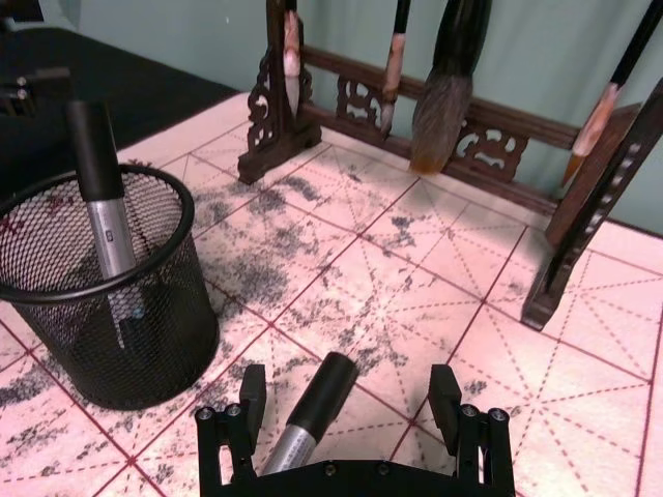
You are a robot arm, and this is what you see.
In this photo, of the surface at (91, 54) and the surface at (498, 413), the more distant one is the surface at (91, 54).
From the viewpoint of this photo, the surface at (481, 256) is 0.306 m away.
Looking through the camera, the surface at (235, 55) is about 0.477 m away.
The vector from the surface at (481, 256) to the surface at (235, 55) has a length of 0.368 m.
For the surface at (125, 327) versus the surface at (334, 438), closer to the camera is the surface at (125, 327).
